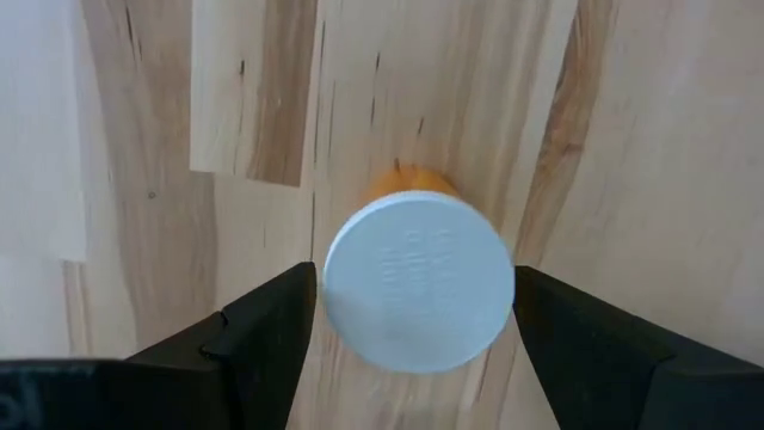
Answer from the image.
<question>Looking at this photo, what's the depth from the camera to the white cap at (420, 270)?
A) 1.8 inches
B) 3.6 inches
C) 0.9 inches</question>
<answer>B</answer>
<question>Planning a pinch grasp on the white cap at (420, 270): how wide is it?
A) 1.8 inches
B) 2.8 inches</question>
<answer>A</answer>
